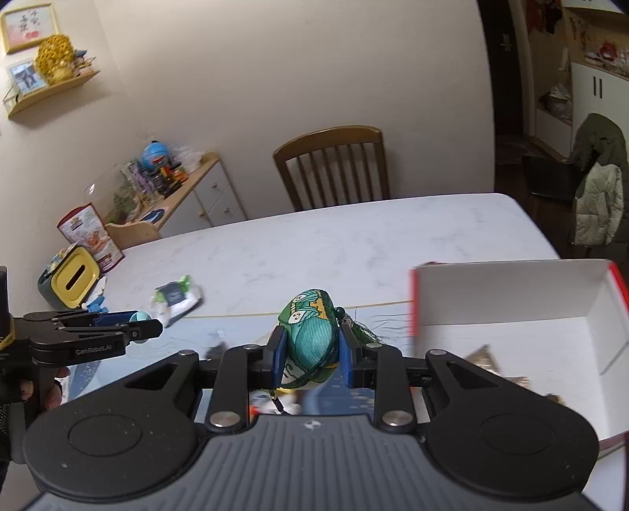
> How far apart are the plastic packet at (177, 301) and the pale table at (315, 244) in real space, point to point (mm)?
298 mm.
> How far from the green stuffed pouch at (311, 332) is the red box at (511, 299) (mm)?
312 mm.
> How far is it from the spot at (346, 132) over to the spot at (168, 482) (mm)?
1181 mm.
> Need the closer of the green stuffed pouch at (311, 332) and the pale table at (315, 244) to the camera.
The green stuffed pouch.
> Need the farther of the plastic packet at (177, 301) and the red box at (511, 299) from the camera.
The plastic packet.
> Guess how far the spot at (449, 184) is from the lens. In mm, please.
1271 mm.
